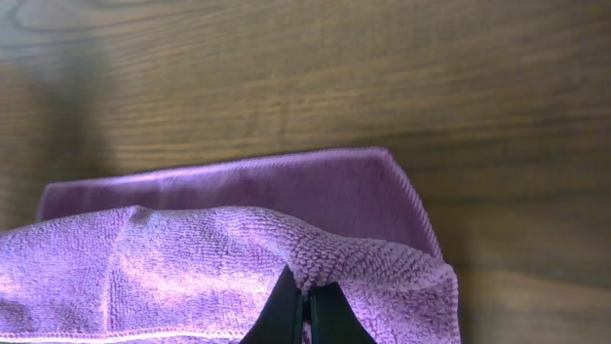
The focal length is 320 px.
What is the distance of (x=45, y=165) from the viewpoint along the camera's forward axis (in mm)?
268

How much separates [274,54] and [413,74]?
8.7 cm

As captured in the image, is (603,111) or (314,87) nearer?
(603,111)

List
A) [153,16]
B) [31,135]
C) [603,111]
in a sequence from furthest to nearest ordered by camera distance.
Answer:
[31,135]
[153,16]
[603,111]

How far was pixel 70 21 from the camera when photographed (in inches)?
11.32

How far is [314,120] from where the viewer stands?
0.598 ft

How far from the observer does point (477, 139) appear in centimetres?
15.0

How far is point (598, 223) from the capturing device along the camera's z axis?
0.424 feet

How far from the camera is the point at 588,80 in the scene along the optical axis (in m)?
0.138

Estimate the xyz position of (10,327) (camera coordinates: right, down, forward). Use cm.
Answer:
(-17.9, 9.5, 19.0)

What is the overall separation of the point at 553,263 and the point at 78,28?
1.256 feet

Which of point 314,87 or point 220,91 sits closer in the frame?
point 314,87

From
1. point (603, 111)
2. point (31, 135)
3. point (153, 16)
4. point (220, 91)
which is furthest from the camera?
point (31, 135)

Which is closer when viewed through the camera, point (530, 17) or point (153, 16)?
point (530, 17)

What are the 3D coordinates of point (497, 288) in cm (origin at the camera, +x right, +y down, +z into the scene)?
(8.4, 5.1, 13.8)

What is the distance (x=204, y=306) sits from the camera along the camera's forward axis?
152 mm

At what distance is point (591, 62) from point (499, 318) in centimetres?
11.9

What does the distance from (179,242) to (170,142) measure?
9.0 cm

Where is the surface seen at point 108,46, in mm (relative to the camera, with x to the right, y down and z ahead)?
(-166, -106, 261)

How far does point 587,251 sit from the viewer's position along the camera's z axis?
129 millimetres

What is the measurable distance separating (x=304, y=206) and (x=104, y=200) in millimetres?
159

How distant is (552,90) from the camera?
0.142 m

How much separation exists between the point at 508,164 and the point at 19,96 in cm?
40.4
